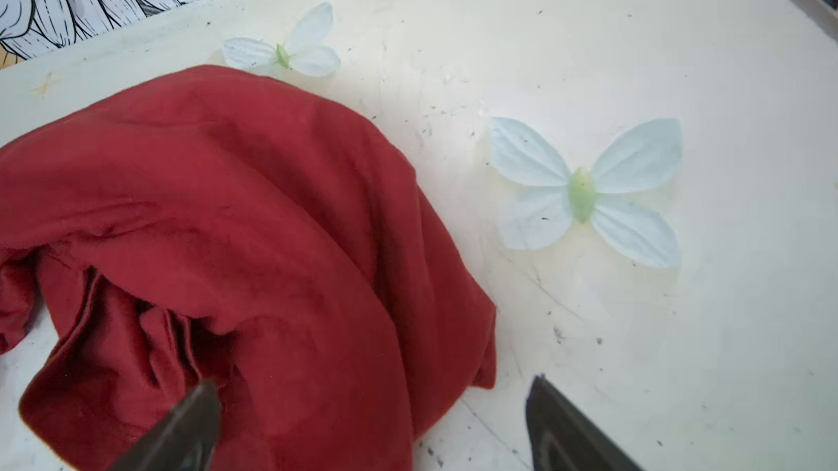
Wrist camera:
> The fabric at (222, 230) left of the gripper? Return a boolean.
True
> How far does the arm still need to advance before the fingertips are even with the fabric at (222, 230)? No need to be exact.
About 3 in
